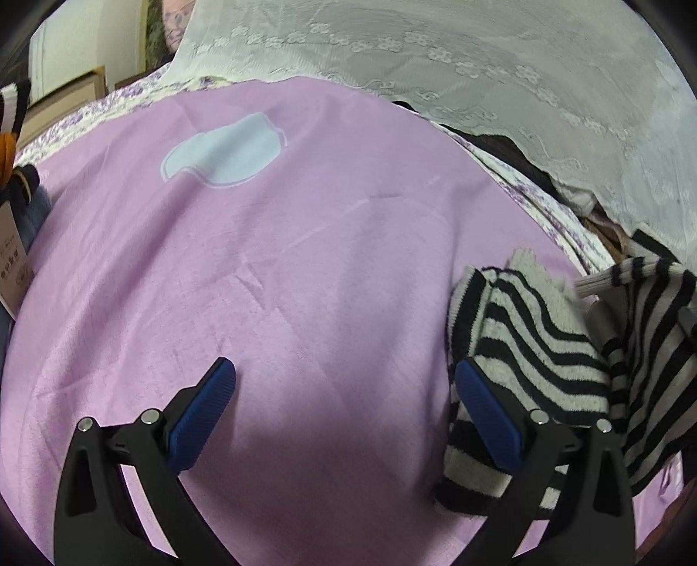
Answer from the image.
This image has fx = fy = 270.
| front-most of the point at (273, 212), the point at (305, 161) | the point at (273, 212) |
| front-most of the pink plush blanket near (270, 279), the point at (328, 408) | the point at (328, 408) |
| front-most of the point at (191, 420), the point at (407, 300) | the point at (191, 420) |
